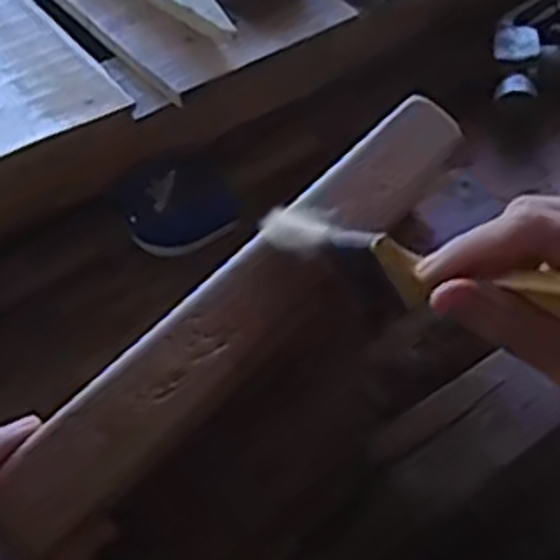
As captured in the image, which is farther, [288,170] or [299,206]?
[288,170]

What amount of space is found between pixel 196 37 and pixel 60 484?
30.8 centimetres

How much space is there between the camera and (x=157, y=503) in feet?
1.415

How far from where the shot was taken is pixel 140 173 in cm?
55.5

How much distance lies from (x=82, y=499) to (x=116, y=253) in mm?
203

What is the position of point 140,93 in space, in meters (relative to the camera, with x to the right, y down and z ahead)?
(-0.080, -0.107, 0.554)

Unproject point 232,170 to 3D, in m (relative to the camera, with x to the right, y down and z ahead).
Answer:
(-0.028, -0.066, 0.582)

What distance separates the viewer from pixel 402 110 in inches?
19.46

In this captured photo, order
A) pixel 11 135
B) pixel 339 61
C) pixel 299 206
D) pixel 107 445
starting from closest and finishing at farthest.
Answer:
pixel 107 445 → pixel 299 206 → pixel 11 135 → pixel 339 61

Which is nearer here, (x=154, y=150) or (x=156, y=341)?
(x=156, y=341)

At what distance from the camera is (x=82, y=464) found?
36.8 centimetres

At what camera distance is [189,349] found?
1.304 ft

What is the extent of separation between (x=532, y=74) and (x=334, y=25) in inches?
4.94

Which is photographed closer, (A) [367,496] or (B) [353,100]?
(A) [367,496]

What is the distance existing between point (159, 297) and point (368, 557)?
173 mm

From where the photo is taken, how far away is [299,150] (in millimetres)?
604

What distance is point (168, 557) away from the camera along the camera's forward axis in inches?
16.67

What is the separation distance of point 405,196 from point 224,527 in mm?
175

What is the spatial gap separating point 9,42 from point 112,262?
162 millimetres

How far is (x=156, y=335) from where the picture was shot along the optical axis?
39.5 cm

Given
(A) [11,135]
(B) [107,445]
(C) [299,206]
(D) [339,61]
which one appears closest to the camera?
(B) [107,445]

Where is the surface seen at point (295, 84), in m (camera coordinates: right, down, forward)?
(0.009, -0.117, 0.581)

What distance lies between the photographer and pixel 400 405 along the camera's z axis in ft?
1.563
